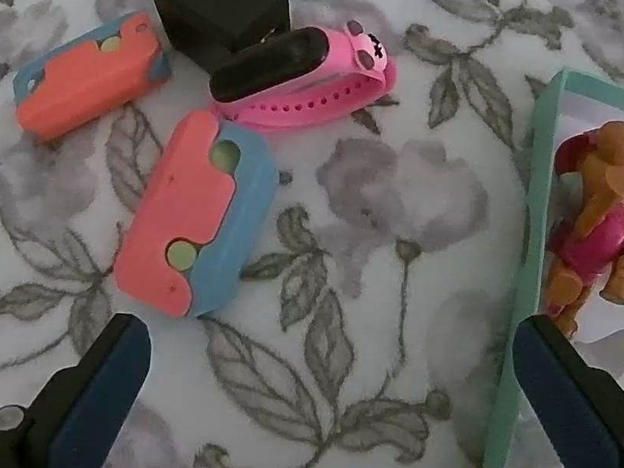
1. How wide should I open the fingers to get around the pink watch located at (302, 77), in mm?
Roughly 61 mm.
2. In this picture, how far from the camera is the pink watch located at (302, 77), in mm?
145 mm or so.
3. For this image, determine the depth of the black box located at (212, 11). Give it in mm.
160 mm or so.
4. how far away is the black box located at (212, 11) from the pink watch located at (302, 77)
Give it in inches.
approx 1.9 in
